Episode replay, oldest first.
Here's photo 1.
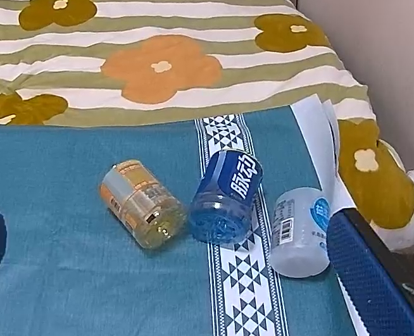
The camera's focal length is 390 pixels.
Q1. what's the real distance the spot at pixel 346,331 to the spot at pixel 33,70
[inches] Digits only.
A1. 36.2

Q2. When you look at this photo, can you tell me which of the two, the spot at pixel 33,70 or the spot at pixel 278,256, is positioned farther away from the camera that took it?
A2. spot at pixel 33,70

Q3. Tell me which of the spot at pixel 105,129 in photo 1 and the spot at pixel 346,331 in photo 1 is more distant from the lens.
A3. spot at pixel 105,129 in photo 1

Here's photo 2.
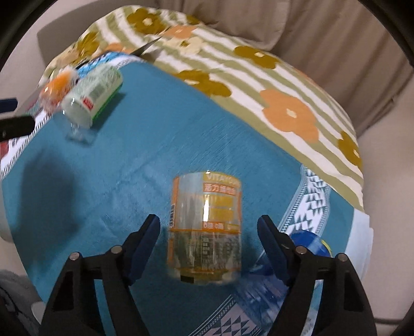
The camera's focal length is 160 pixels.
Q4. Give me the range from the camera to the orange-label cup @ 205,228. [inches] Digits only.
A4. 3.9

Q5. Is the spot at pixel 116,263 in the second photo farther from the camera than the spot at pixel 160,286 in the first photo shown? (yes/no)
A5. No

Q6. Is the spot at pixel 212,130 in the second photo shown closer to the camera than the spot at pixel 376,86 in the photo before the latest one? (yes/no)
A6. Yes

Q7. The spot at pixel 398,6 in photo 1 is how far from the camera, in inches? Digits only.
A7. 35.1

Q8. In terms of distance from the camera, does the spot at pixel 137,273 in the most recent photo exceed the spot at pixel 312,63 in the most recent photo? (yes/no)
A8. No

